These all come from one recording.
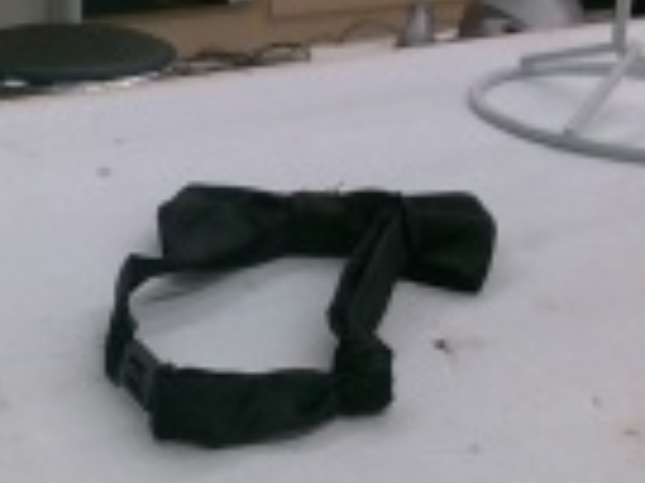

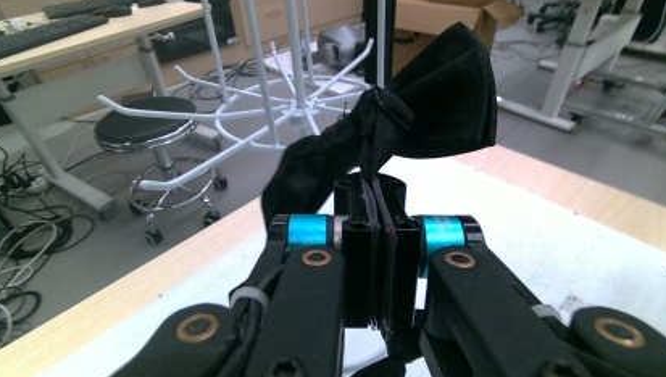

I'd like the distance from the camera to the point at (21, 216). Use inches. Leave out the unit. 54.4
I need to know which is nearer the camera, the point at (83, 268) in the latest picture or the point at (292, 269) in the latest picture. point at (292, 269) in the latest picture
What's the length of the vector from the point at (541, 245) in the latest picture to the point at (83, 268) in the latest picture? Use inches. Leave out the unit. 54.5
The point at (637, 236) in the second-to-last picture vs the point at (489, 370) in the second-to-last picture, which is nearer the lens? point at (489, 370) in the second-to-last picture
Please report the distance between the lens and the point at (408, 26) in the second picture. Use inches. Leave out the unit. 70.3
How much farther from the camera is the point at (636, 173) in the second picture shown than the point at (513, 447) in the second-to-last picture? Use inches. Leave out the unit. 49.4
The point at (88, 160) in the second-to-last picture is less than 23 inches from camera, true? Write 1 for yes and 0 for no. 1
